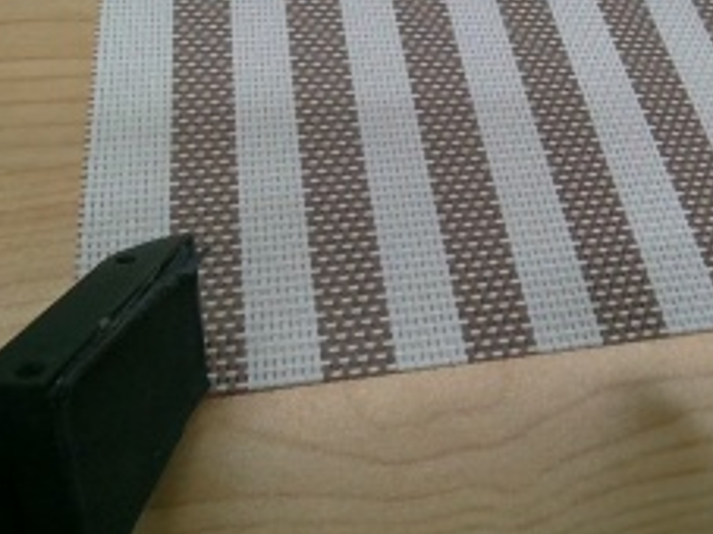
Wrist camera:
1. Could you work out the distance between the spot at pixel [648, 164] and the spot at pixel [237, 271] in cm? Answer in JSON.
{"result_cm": 7.9}
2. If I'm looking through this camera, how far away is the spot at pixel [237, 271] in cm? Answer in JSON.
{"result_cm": 11.6}
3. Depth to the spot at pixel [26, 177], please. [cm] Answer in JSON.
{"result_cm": 12.5}
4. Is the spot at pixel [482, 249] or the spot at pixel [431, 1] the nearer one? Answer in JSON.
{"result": "spot at pixel [482, 249]"}
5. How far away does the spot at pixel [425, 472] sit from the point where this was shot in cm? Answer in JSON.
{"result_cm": 10.2}
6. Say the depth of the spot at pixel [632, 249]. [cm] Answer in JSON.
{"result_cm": 11.8}
